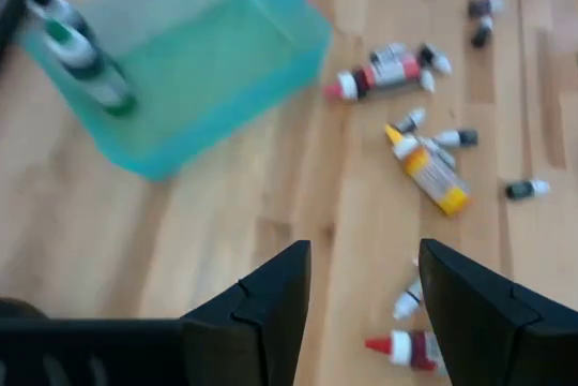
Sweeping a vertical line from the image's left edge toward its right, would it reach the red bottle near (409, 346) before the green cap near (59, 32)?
no
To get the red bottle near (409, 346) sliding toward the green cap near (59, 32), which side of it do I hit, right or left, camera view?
right
